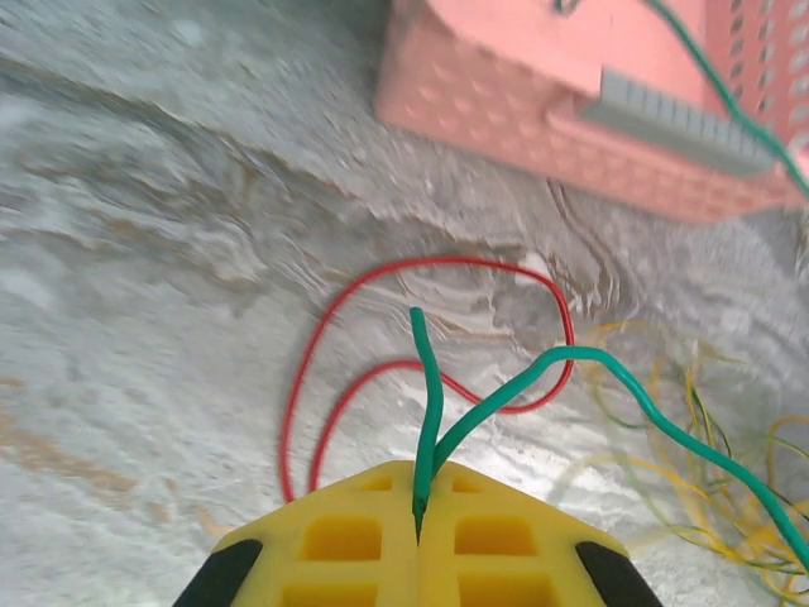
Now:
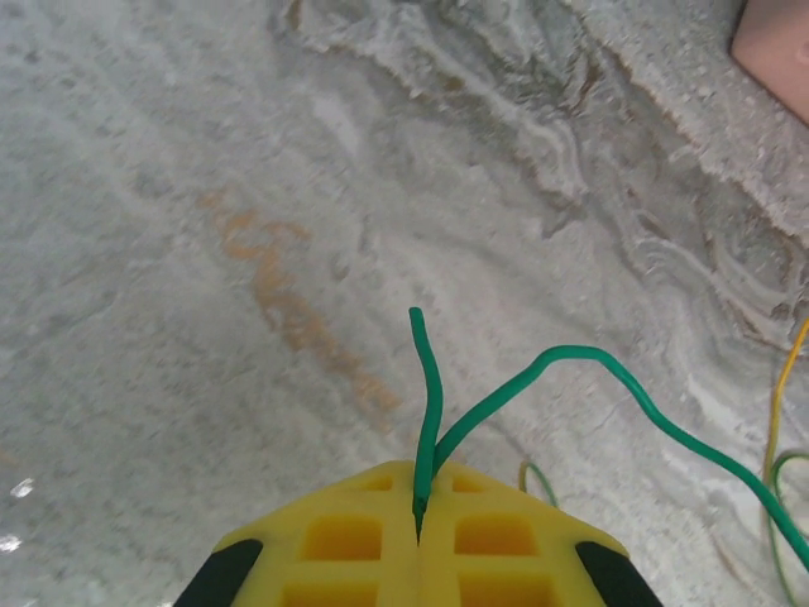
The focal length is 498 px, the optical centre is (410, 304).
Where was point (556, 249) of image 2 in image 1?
[249, 323]
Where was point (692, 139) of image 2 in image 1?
[358, 196]
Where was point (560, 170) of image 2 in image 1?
[238, 260]
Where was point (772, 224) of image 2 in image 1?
[454, 237]
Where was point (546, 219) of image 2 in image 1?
[234, 303]
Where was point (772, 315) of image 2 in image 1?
[472, 311]
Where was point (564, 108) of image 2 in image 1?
[230, 211]
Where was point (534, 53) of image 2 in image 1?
[191, 178]
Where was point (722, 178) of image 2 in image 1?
[395, 217]
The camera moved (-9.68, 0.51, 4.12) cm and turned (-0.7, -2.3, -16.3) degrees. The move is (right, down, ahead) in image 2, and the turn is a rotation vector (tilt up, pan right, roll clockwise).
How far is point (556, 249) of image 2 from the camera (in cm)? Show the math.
Same point in image 1: (249, 323)
Lens distortion: small
Without the rotation = (249, 323) rotated by (0.7, 2.3, 16.3) degrees = (273, 274)
Parallax in x = 273 - 556 = -283 px
Pixels from centre = 273 - 410 = -137 px
Depth = (focal length * move right - pixels from centre * move ahead) / parallax = (498 * (-9.68) - (-137) * 4.12) / (-283) = (-4820.64 - (-564.44)) / (-283) = -4256.2 / (-283) = 15.0 cm
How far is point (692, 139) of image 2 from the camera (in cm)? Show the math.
Same point in image 1: (358, 196)
Lens distortion: small
Without the rotation = (358, 196) rotated by (0.7, 2.3, 16.3) degrees = (411, 182)
Parallax in x = 411 - 692 = -281 px
Pixels from centre = 411 - 410 = 1 px
Depth = (focal length * move right - pixels from centre * move ahead) / parallax = (498 * (-9.68) - 1 * 4.12) / (-281) = (-4820.64 - 4.12) / (-281) = -4824.76 / (-281) = 17.2 cm
